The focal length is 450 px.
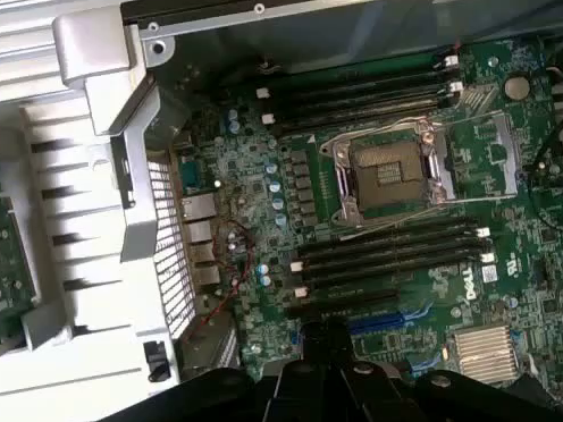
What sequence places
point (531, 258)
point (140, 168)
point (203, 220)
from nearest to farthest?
point (140, 168), point (203, 220), point (531, 258)

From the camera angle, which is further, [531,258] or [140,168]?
[531,258]

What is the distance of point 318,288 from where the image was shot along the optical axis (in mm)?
358

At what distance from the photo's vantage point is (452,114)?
1.152 ft

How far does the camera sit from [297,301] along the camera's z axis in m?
0.361

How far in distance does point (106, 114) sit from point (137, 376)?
255 mm

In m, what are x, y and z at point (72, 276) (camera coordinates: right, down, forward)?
(-0.177, 0.055, 0.380)

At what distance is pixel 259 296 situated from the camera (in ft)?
1.187

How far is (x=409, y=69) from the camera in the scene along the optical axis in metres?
0.350

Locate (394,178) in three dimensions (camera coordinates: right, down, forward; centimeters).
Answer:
(9.0, -2.6, 35.4)

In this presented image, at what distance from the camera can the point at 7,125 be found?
371 mm

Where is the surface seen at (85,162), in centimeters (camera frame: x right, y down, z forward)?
(-16.3, -4.0, 37.4)

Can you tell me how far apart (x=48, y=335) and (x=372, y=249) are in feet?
0.879

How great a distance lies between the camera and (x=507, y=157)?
29.7 cm

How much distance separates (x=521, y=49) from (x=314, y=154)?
18.6 centimetres

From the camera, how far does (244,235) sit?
35.7 centimetres

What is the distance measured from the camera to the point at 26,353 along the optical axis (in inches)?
15.07

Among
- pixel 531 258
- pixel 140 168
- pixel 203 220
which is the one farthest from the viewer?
pixel 531 258

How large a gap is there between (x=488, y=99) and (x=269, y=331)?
10.10 inches

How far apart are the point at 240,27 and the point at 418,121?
0.623 ft

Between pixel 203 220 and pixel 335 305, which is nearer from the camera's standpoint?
pixel 203 220

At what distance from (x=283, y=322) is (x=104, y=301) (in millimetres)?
152

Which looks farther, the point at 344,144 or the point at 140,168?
the point at 344,144
